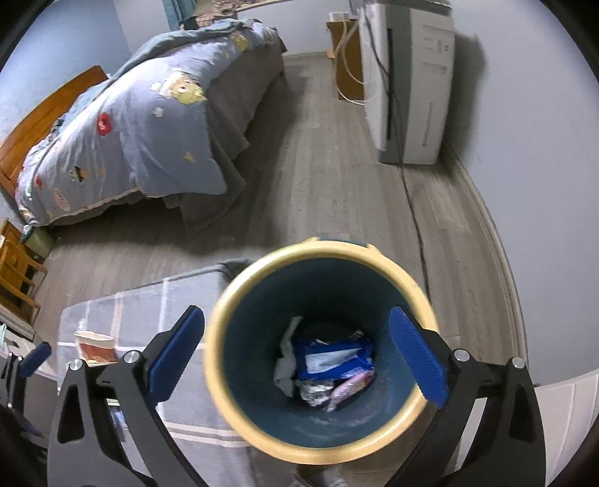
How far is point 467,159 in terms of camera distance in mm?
552

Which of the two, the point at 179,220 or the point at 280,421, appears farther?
the point at 179,220

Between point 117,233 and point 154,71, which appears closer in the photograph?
point 154,71

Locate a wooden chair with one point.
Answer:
(15, 270)

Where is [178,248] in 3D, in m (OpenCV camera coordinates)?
(-0.390, 0.009, 0.692)

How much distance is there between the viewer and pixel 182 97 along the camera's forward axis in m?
0.382

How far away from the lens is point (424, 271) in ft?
1.688

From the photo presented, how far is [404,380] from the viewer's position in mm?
232

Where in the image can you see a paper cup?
[96, 347]

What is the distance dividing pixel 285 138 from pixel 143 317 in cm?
89.8

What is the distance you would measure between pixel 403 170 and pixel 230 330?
2.452 ft

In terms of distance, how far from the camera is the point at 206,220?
71.1 cm

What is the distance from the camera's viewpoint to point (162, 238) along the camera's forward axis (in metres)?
0.734

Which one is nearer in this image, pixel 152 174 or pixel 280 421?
pixel 280 421

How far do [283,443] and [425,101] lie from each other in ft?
2.757

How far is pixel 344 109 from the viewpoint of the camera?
3.470ft

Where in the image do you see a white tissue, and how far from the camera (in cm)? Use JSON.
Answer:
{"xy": [286, 369], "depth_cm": 38.6}

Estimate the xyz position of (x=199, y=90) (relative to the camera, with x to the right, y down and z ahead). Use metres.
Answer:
(-0.217, -0.348, 0.397)

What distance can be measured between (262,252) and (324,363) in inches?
13.82

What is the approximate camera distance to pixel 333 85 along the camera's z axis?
1.322 m

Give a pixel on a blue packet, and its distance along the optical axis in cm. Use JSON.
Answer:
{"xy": [333, 358], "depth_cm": 37.3}

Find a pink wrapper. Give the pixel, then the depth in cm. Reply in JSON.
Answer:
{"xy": [354, 388], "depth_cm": 35.8}
